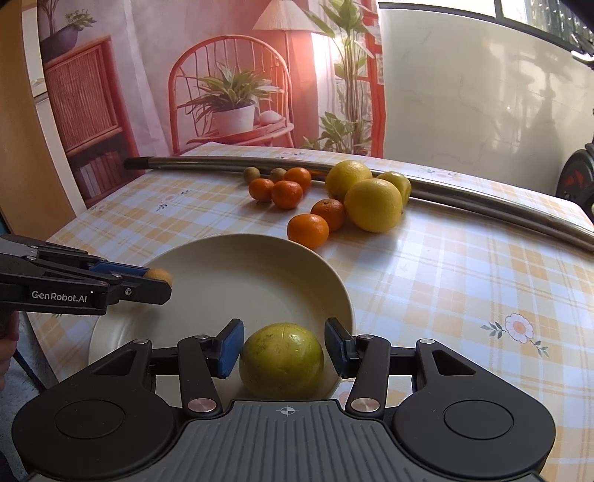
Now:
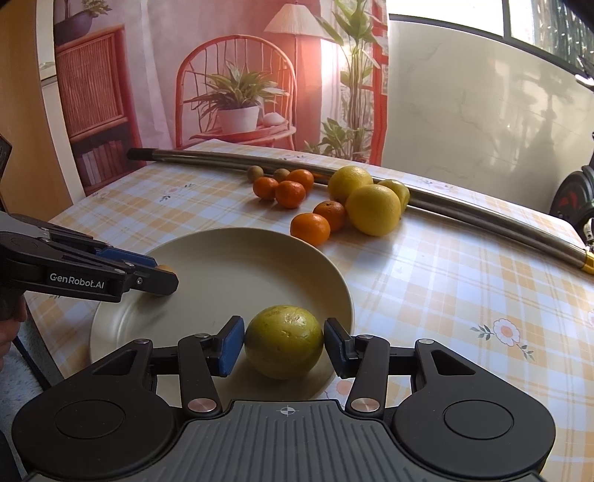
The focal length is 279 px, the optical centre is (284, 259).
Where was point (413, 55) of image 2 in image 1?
[407, 42]
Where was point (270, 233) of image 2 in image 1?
[266, 237]
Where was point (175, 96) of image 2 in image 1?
[168, 102]
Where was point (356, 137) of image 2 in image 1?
[355, 129]
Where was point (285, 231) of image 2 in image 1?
[282, 234]
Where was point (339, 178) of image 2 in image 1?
[336, 174]
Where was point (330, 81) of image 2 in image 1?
[325, 74]
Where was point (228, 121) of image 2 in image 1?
[224, 123]
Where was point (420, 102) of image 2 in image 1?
[418, 89]
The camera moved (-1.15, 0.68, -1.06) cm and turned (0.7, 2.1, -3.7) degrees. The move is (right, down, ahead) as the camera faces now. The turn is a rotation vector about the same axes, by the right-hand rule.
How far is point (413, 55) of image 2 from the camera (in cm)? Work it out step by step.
Same point in image 1: (407, 42)
Lens distortion: too large to triangulate
Depth ≈ 93.4 cm
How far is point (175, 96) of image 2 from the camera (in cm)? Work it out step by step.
Same point in image 1: (168, 102)
Lens distortion: too large to triangulate
Depth ≈ 65.5 cm
